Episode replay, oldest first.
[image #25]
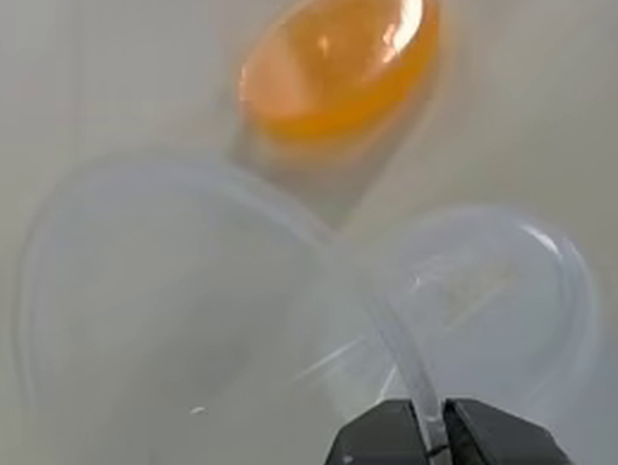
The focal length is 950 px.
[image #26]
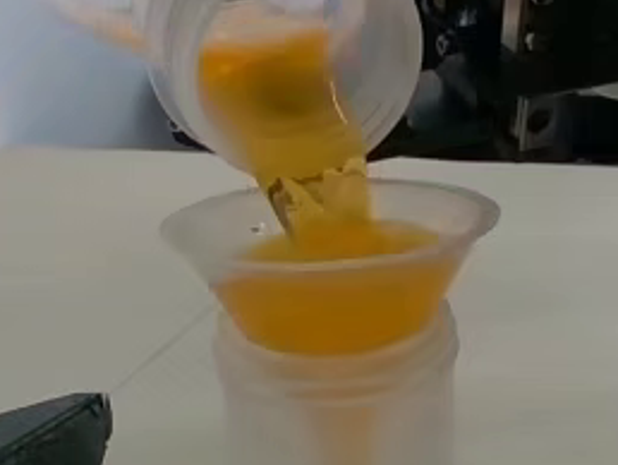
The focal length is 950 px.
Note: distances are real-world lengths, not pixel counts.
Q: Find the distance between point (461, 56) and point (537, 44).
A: 2.7 cm.
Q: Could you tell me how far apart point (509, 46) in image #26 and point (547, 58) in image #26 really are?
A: 0.8 cm.
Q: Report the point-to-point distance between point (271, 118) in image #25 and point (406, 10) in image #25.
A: 7.4 cm.
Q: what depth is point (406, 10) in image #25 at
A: 42.5 cm.
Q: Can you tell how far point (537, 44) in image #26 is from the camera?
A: 18.2 cm.
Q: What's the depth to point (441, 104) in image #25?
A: 41.9 cm.
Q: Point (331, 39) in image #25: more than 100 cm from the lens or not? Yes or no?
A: No.
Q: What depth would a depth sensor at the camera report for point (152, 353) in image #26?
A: 46.2 cm.
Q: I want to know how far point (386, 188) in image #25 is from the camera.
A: 39.7 cm.
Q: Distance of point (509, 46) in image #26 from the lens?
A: 18.7 cm.
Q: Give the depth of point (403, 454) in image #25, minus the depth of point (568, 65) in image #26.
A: -10.9 cm.
